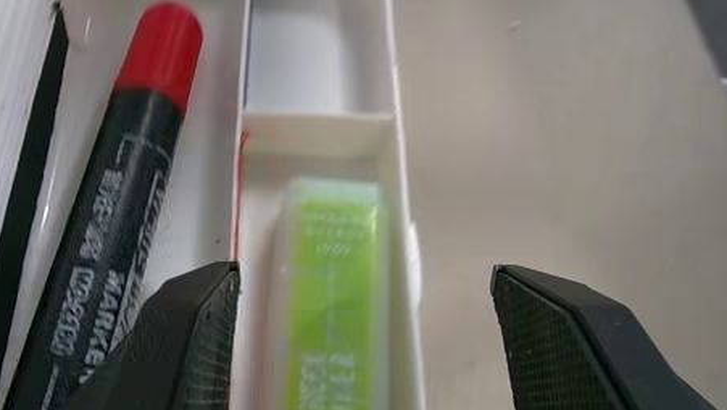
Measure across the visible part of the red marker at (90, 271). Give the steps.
Physical size ≈ 1.7 cm
Edge pixels: (55, 259), (139, 288)
Apparent size = √((139 − 55)² + (288 − 259)²) = 89 px
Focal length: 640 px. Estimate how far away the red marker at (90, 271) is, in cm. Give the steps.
Depth = focal length × physical size ÷ apparent size = 640 × 1.7 ÷ 89 = 12.2 cm
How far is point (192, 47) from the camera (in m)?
0.152
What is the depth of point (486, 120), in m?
0.178
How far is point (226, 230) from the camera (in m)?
0.144
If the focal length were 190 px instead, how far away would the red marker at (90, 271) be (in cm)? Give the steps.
Depth = focal length × physical size ÷ apparent size = 190 × 1.7 ÷ 89 = 3.6 cm
